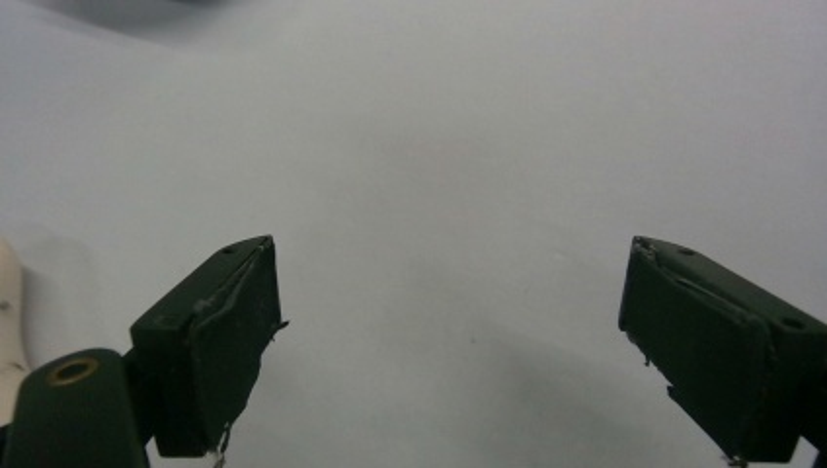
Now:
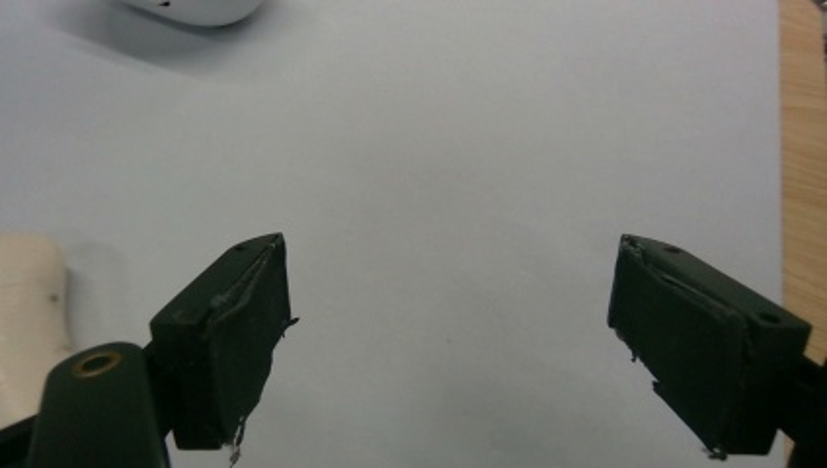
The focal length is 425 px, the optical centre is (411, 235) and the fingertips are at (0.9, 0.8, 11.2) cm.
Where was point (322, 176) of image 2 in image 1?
[316, 158]
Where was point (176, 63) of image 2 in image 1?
[152, 32]
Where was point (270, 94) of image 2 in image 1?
[257, 63]
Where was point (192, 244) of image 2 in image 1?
[168, 237]
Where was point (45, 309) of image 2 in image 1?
out of view
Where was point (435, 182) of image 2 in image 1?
[442, 162]
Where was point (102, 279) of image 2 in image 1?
[67, 280]
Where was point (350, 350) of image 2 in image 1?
[347, 353]
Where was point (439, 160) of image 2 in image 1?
[447, 137]
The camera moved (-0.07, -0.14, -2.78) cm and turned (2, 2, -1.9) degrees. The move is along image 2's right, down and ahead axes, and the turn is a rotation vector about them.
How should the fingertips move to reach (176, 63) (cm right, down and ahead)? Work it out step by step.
Same point in image 1: (152, 32)
Lens distortion: small
With the camera's turn undone = (152, 32) rotated by (-2, -2, 1.9) degrees = (142, 37)
Disparity in x = 142 - 176 = -34 px
Pixels from centre = 142 - 411 = -269 px
Depth = (focal length × move right - pixels from centre × move ahead) / disparity = (425 × (-0.07) - (-269) × (-2.78)) / (-34) = (-29.75 - 747.82) / (-34) = -777.57 / (-34) = 22.9 cm
Right of the camera ≈ -12.8 cm
Down from the camera ≈ -9.4 cm
From the fingertips = (right, down, depth) - fingertips = (-12.8, -9.4, 22.9) - (0.9, 0.8, 11.2) = (-13.7, -10.2, 11.7) cm
Is that point where the fingertips would close? no
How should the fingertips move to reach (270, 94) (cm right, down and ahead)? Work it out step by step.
Same point in image 1: (257, 63)
Lens distortion: small
With the camera's turn undone = (257, 63) rotated by (-2, -2, 1.9) degrees = (248, 73)
Disparity in x = 248 - 270 = -22 px
Pixels from centre = 248 - 411 = -163 px
Depth = (focal length × move right - pixels from centre × move ahead) / disparity = (425 × (-0.07) - (-163) × (-2.78)) / (-22) = (-29.75 - 453.14) / (-22) = -482.89 / (-22) = 21.9 cm
Right of the camera = (x - centre x) × depth / focal length = (270 - 411) × 21.9 / 425 = -7.3 cm
Down from the camera = (y - centre y) × depth / focal length = (94 - 235) × 21.9 / 425 = -7.3 cm
From the fingertips = (right, down, depth) - fingertips = (-7.3, -7.3, 21.9) - (0.9, 0.8, 11.2) = (-8.2, -8.1, 10.7) cm
Is that point where the fingertips would close? no
